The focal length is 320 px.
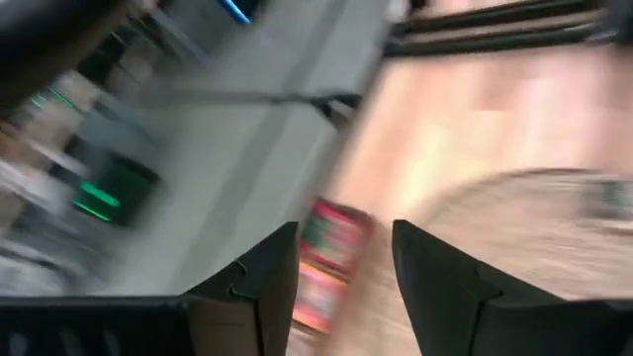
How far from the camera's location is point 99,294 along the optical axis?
8.165 ft

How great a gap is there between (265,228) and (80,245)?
1.894 metres

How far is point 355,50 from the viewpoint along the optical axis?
2.105 meters

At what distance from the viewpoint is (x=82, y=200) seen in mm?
2381

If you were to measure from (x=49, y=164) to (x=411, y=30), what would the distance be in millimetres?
2867

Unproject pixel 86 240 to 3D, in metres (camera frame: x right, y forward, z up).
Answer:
(-1.985, 2.716, -0.509)

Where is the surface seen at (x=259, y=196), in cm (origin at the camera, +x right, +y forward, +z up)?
(-36.5, 199.7, -9.3)

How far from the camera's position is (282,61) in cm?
263.2

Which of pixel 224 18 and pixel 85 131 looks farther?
pixel 224 18

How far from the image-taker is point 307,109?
212.6 centimetres

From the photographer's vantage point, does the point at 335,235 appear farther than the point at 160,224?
No

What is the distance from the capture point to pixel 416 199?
17.45 inches

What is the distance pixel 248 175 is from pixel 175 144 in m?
1.288

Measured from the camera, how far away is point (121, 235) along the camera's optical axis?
2814 mm

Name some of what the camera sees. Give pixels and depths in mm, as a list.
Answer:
- red tea sachet (326, 259): 410 mm

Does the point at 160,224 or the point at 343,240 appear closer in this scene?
the point at 343,240

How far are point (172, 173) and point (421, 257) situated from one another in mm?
3037

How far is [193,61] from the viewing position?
12.078ft
